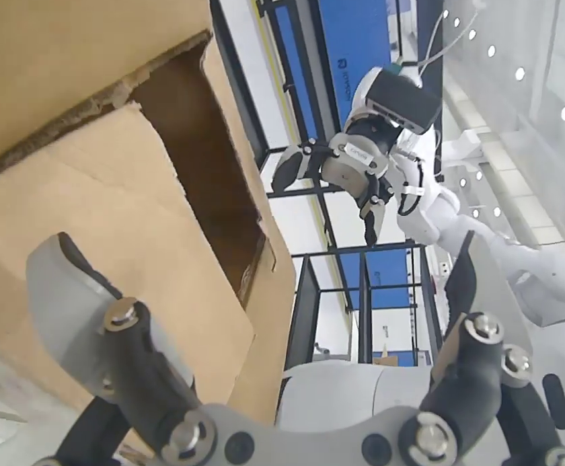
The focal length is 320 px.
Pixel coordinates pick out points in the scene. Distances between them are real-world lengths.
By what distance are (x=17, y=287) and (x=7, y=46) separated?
95 mm

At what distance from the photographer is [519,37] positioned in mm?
4462

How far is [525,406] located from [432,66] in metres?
0.934

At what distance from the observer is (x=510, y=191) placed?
464.0 centimetres

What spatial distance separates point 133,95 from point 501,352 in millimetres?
406

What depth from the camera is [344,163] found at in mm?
353

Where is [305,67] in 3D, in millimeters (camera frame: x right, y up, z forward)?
(63, 457, 867)

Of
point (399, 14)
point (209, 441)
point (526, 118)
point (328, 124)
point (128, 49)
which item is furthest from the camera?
point (526, 118)

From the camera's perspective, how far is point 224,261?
0.392 meters

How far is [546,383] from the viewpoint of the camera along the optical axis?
15.44 inches

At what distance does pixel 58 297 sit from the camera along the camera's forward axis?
0.082 m

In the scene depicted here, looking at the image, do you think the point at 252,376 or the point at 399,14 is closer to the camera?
the point at 252,376

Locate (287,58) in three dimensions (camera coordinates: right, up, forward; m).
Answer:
(0.042, 1.586, 2.864)

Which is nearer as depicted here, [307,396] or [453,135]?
[307,396]

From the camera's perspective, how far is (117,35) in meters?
0.183

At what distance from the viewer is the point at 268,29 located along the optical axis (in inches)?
112.15

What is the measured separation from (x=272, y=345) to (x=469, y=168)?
590.3 cm

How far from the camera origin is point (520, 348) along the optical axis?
78mm

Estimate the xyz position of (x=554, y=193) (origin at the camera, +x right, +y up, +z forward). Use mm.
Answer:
(4067, 577, 4370)

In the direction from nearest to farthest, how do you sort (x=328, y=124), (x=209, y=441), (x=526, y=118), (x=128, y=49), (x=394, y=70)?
(x=209, y=441) → (x=128, y=49) → (x=394, y=70) → (x=328, y=124) → (x=526, y=118)

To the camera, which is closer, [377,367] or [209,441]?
[209,441]

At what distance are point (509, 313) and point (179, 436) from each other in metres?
0.092

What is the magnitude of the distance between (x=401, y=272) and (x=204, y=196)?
298.4 cm
